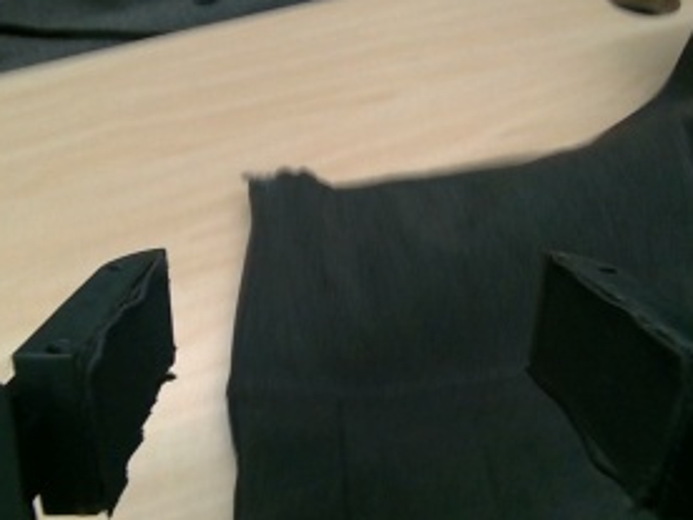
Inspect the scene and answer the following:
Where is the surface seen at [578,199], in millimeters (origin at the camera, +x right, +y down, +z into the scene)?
(111, -29, 269)

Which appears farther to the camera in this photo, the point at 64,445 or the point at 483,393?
the point at 483,393

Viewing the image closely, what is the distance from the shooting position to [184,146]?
30.1 centimetres

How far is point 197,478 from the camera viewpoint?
19.7cm

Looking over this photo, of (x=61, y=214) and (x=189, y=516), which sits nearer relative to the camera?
(x=189, y=516)

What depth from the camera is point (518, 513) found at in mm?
193

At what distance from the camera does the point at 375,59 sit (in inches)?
13.80

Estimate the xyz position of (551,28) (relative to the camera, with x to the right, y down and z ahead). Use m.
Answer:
(0.136, -0.154, 0.372)

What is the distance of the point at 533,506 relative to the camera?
194 mm

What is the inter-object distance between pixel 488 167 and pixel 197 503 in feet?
0.699

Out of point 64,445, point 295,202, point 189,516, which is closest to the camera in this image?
point 64,445

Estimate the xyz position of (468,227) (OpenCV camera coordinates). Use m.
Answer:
(0.057, -0.016, 0.264)

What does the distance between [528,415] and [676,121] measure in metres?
0.168

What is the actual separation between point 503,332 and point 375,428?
6.8 cm

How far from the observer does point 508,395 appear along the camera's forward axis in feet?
0.716

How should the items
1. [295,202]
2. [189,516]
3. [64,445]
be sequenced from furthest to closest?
[295,202] → [189,516] → [64,445]

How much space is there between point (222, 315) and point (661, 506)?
191mm

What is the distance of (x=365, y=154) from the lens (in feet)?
0.982

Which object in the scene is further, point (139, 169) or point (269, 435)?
point (139, 169)

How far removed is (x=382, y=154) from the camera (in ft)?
0.983

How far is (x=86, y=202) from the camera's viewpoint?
10.82 inches

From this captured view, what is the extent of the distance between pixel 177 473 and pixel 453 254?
0.150 m

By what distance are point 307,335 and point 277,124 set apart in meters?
0.140
